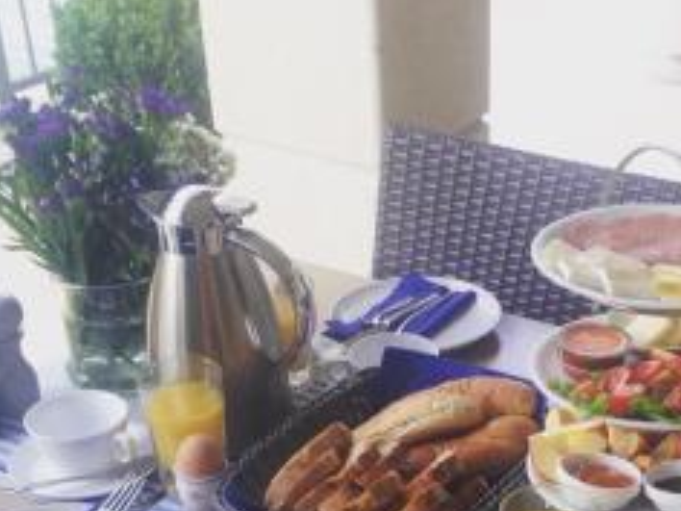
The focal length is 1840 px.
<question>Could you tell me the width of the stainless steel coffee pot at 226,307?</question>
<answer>0.15 metres.</answer>
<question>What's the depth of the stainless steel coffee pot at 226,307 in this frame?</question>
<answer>1.67 metres.</answer>
